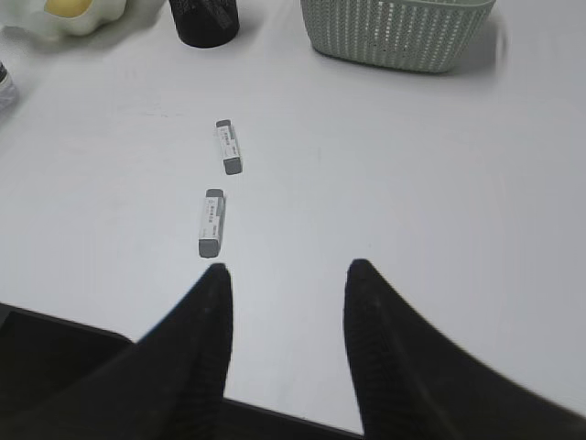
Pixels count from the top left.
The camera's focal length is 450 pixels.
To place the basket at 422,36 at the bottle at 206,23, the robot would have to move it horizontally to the left in the image.
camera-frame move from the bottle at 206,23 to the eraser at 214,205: 28 millimetres right, 198 millimetres down and 112 millimetres back
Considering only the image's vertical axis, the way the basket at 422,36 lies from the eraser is up.
